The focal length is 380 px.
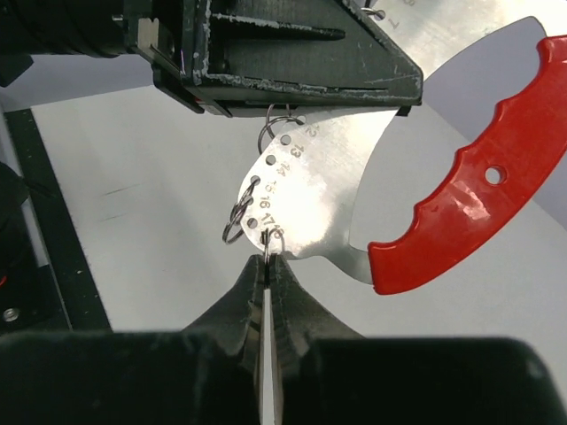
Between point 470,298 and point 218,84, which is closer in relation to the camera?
point 218,84

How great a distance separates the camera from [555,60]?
0.133 metres

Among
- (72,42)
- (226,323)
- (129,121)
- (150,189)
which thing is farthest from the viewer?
(129,121)

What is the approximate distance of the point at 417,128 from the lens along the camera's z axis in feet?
2.437

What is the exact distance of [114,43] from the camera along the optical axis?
0.155 m

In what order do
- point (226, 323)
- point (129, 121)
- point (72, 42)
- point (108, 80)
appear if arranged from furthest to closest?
point (108, 80) → point (129, 121) → point (72, 42) → point (226, 323)

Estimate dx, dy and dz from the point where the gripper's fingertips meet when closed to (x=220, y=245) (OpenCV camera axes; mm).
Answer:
(-76, 24, 345)

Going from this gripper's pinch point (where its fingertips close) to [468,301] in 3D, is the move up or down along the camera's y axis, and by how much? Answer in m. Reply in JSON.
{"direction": "down", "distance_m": 0.102}

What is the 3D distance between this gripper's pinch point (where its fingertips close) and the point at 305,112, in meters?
0.060

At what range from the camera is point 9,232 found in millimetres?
400

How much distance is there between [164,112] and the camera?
622 mm

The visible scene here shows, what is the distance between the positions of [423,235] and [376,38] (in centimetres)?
7.3

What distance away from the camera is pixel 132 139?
1.874 ft

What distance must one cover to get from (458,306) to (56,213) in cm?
53.9

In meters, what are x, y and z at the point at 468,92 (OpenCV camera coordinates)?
(0.345, -0.225, 0.725)

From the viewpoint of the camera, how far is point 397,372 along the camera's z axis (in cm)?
3.1

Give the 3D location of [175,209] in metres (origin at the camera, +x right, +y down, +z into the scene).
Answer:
(-0.146, -0.004, 0.513)

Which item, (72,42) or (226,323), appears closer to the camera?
(226,323)

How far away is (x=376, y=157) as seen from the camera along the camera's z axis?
665 millimetres

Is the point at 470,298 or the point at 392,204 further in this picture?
the point at 392,204

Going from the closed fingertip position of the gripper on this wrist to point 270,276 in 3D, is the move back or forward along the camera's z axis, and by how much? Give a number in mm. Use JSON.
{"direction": "back", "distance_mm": 31}

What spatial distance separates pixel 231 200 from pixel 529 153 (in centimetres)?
43.8

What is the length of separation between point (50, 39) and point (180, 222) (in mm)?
360

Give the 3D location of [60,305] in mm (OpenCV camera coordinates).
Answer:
(-244, 101, 407)

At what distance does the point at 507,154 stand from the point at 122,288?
1.355ft

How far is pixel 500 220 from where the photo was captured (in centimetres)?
13.6

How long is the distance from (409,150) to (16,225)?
2.002 feet
